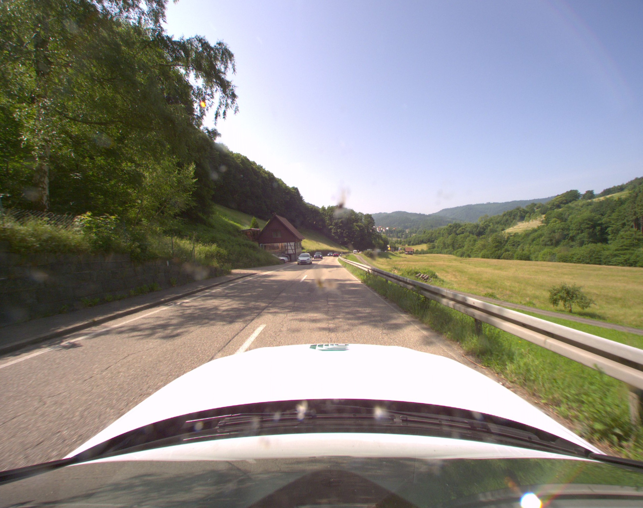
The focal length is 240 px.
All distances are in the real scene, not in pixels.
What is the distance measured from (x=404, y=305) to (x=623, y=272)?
105728 millimetres

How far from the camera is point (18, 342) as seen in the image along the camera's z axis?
4.22 m

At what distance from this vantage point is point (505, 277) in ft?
221

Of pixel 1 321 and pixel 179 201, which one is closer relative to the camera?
pixel 1 321

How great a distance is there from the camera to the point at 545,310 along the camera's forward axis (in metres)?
36.4

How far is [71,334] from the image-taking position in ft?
16.0

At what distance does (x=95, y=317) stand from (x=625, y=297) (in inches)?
2651

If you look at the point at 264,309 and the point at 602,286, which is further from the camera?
the point at 602,286

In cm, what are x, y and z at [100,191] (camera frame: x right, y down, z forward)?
(-1049, -280, 1119)

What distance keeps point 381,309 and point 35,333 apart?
24.2ft

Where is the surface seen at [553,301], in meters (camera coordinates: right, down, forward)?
(35.29, 7.47, 37.30)

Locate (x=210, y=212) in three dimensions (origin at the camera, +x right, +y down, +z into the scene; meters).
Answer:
(-15.36, -5.24, 31.99)

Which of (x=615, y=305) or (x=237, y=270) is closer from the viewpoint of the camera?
(x=237, y=270)

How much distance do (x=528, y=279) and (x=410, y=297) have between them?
74594mm

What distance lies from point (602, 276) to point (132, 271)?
10272cm

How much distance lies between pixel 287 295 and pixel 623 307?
57.0 m

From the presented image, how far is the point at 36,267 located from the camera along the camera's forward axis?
5.80 metres

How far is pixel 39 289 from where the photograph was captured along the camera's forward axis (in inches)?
227

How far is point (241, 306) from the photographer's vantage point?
23.3ft

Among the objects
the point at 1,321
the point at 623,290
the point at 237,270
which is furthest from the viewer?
the point at 623,290

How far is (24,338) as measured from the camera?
4363 millimetres

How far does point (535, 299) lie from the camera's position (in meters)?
46.8

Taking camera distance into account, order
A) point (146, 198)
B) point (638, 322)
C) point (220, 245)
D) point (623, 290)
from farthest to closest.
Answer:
point (623, 290) → point (638, 322) → point (220, 245) → point (146, 198)
